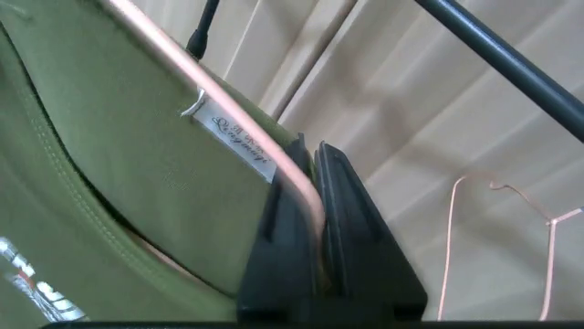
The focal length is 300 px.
[INFO] the surface at (493,17) depth: 457 mm.
[INFO] the surface at (411,77) distance from lens: 566 mm.
[INFO] dist the surface at (412,67) to the surface at (439,196): 282 mm.
[INFO] distant one of the surface at (265,17), the surface at (412,67): The surface at (265,17).
[INFO] closer to viewer the surface at (424,254) vs the surface at (463,169): The surface at (463,169).
[INFO] true distance the surface at (463,169) to the surface at (424,254): 239 mm.
